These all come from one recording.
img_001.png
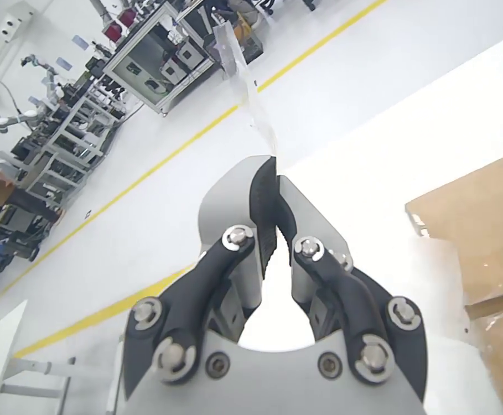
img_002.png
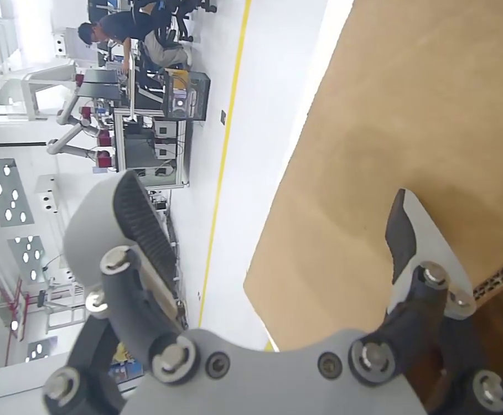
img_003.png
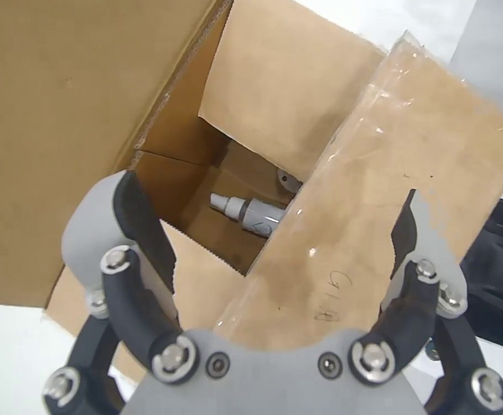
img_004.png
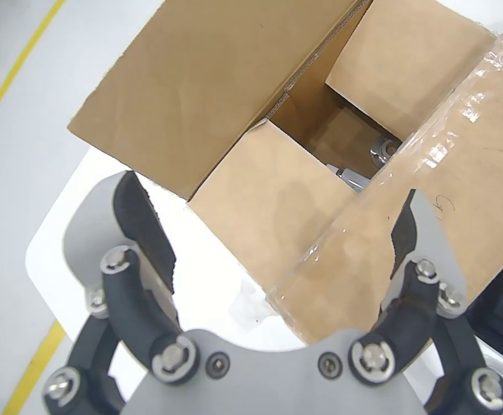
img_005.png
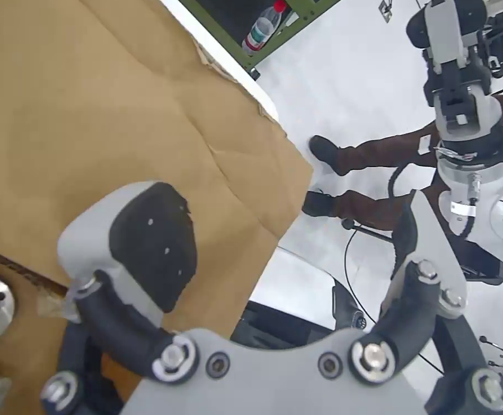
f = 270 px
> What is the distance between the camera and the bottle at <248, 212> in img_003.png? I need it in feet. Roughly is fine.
~1 ft
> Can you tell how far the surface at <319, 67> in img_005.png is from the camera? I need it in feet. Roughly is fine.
~4 ft
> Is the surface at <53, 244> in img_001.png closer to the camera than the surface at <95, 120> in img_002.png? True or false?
False
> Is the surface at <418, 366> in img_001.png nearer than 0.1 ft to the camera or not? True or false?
False
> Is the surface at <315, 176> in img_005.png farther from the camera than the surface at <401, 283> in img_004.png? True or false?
True
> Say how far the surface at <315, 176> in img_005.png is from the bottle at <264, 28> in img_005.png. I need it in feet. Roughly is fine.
~2 ft
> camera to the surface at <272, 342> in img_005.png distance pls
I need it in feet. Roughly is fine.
~2 ft
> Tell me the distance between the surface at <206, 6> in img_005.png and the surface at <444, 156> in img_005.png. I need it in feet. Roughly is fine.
~3 ft
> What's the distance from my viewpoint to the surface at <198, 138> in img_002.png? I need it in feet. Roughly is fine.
~10 ft
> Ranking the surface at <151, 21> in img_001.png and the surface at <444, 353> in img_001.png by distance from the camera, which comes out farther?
The surface at <151, 21> in img_001.png
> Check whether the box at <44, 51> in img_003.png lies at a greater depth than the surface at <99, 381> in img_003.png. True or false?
True
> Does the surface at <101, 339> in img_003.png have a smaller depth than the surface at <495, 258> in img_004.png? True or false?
True
